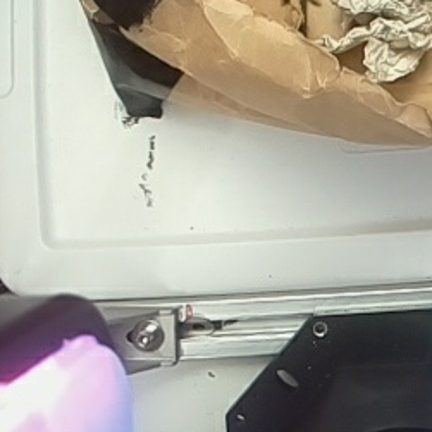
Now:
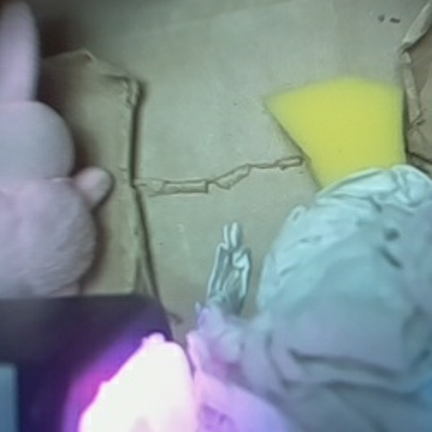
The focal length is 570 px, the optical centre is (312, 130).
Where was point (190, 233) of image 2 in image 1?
out of view
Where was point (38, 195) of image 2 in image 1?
out of view
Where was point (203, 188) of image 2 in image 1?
out of view
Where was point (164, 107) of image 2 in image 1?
out of view
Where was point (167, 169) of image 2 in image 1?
out of view
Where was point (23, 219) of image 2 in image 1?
out of view
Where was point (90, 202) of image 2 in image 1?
out of view
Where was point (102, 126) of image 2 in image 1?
out of view
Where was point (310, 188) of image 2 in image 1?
out of view
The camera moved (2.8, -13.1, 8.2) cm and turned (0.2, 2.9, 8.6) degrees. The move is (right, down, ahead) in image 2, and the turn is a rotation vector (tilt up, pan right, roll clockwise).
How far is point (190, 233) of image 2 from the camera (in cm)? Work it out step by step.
In image 1: out of view, so can't triangulate
Depth by eye ≈ 20.9 cm
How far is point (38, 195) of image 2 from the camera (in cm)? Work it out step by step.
In image 1: out of view, so can't triangulate
Depth by eye ≈ 17.9 cm
